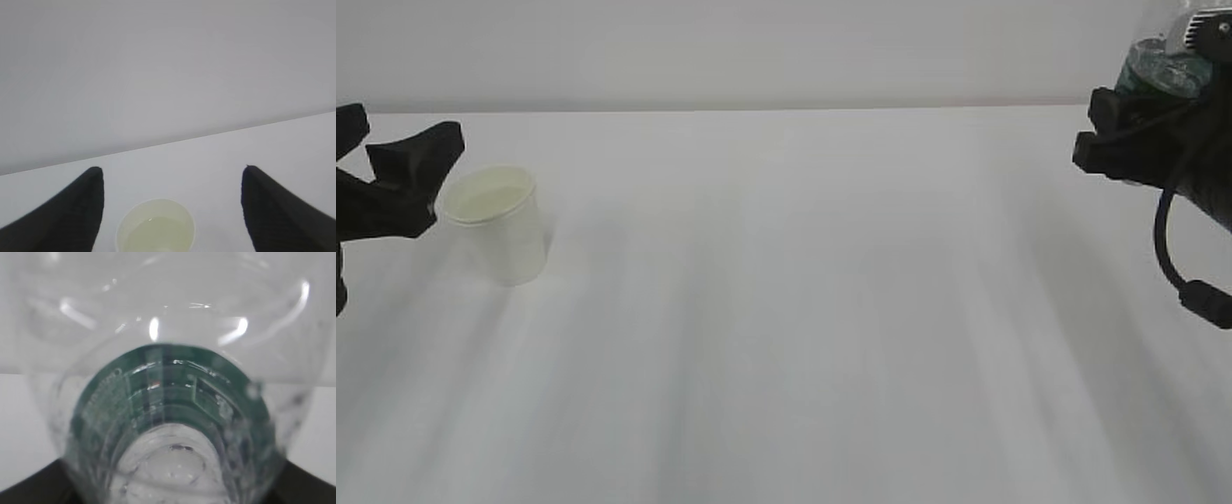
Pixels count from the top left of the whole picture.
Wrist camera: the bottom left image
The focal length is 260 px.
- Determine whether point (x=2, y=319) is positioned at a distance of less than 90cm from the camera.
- Yes.
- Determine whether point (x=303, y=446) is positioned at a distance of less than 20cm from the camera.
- No.
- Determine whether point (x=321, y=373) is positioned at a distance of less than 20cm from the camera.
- No.
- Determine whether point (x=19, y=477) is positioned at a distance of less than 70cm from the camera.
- Yes.
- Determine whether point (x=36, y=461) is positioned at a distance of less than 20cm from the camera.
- No.
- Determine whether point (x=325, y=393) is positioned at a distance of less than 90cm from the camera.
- Yes.
